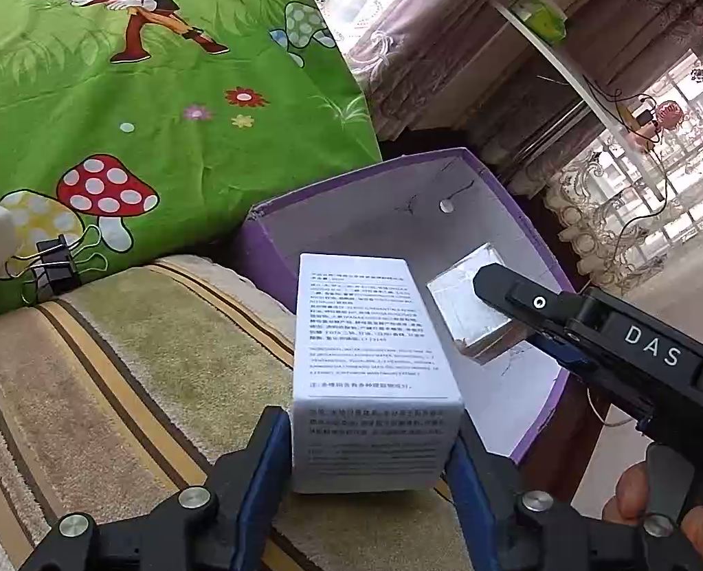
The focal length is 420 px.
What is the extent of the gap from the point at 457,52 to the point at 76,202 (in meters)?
1.194

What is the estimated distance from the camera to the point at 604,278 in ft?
5.319

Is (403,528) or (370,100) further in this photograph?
(370,100)

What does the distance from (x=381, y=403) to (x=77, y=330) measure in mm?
115

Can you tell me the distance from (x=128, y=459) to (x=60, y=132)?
0.737ft

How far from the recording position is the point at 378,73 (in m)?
1.038

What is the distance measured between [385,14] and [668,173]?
1.316 metres

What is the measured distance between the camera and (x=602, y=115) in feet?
2.707

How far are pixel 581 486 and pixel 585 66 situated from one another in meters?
1.502

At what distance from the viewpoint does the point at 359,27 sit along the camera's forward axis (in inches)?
41.05

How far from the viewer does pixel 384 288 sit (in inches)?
5.53

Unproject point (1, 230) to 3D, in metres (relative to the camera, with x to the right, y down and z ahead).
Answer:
(-0.149, -0.026, 0.134)

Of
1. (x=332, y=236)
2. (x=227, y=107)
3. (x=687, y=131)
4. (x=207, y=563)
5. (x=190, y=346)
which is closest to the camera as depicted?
(x=207, y=563)

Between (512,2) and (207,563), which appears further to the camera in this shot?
(512,2)

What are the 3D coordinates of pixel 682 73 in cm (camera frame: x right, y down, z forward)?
(122.6, -82.3, 107.8)

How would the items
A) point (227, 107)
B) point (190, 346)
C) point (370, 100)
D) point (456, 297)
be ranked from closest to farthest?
point (190, 346) < point (456, 297) < point (227, 107) < point (370, 100)

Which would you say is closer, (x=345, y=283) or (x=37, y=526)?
(x=37, y=526)

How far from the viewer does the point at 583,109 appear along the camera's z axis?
1.108 meters

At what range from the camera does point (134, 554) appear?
6.0 centimetres

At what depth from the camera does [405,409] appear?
94mm

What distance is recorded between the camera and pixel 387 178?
382 mm

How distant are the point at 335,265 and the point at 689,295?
1.604 meters

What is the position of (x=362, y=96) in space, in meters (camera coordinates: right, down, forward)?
(0.010, -0.185, 0.386)
